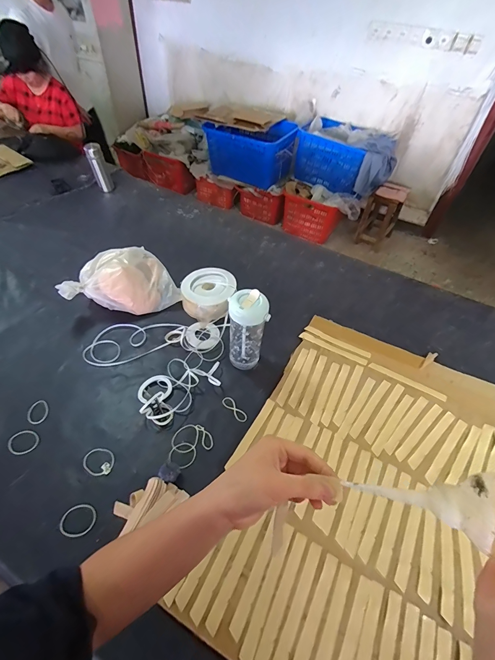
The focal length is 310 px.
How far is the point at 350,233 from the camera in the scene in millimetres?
2423

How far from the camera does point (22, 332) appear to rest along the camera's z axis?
31.85 inches

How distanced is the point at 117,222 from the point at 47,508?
1.058 meters

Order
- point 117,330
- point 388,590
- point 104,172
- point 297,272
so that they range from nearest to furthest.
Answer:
point 388,590, point 117,330, point 297,272, point 104,172

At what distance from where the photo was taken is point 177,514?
0.302 metres

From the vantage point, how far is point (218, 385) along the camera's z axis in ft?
2.469

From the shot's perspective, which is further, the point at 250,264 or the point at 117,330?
the point at 250,264

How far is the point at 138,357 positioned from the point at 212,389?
0.712 ft

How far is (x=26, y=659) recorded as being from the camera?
0.817 ft

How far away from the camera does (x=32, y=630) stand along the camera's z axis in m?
0.268

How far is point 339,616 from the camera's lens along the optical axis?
0.485 m

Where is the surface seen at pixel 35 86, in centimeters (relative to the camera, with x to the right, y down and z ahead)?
(-119.5, -137.2, 175.9)

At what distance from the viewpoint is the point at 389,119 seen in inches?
86.30

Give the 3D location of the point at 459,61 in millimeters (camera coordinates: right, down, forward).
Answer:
(1275, -1616, 1880)

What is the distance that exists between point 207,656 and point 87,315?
0.765m

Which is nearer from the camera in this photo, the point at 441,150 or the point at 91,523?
the point at 91,523

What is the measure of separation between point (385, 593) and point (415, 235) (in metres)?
2.628

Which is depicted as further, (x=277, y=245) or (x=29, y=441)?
(x=277, y=245)

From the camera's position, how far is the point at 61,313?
2.794 feet

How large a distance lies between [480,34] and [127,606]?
2.844 metres

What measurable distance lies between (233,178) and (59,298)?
1957 mm

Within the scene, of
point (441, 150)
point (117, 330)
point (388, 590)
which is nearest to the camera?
point (388, 590)

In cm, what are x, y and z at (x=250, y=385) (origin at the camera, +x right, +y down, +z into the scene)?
(0.8, 13.6, 76.5)
